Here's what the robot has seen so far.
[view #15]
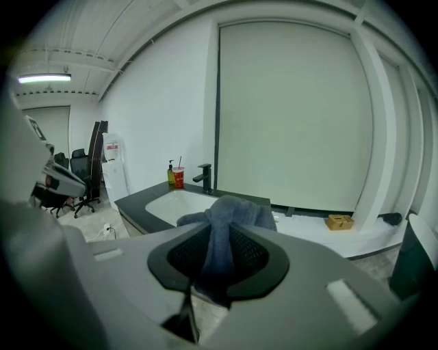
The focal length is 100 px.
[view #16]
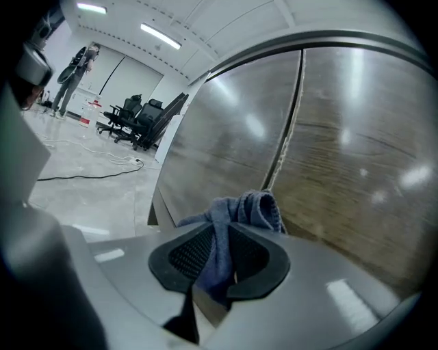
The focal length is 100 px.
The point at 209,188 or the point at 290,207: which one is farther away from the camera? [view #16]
The point at 209,188, I'd say.
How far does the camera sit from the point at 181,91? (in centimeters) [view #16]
287.7 cm from the camera.
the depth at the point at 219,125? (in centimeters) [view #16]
I'd estimate 18.5 cm.
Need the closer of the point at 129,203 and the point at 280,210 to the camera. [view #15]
The point at 129,203 is closest.
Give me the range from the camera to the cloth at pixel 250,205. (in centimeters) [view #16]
The camera is 10.1 cm from the cloth at pixel 250,205.
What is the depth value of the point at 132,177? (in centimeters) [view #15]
It's roughly 126.1 cm from the lens.
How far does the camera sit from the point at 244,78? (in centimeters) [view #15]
68.8 cm from the camera.
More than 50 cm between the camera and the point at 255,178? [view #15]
Yes
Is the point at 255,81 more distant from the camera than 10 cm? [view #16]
Yes
